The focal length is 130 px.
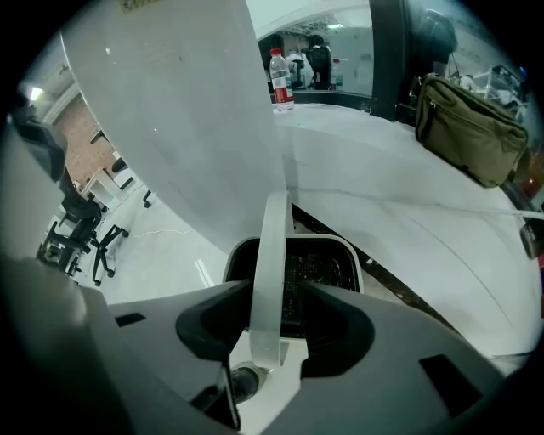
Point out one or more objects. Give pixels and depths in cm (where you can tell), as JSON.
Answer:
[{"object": "bottle", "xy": [280, 80]}, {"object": "bag", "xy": [467, 127]}, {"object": "white counter", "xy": [382, 169], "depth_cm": 18.1}]

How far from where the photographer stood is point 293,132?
0.281m

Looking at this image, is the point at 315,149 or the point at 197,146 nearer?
the point at 197,146

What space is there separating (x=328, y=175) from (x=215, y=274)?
20.22 inches

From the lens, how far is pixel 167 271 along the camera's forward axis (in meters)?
0.497

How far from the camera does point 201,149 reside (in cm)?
18.6

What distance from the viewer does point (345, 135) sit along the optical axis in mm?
204

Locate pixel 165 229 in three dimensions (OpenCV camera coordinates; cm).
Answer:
(-69.3, 7.3, 67.4)

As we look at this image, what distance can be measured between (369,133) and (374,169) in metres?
0.085

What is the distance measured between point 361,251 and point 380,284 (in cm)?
15.3

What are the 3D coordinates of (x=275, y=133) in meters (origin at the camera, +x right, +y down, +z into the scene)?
(0.004, -0.189, 0.255)

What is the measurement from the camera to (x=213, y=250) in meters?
0.519

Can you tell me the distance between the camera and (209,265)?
480mm

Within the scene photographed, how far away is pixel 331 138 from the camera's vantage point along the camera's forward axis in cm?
22.1

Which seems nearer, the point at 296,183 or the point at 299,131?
the point at 299,131

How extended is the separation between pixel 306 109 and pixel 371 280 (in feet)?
2.110

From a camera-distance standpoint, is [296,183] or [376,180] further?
[296,183]

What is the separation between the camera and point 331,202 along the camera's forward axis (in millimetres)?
338
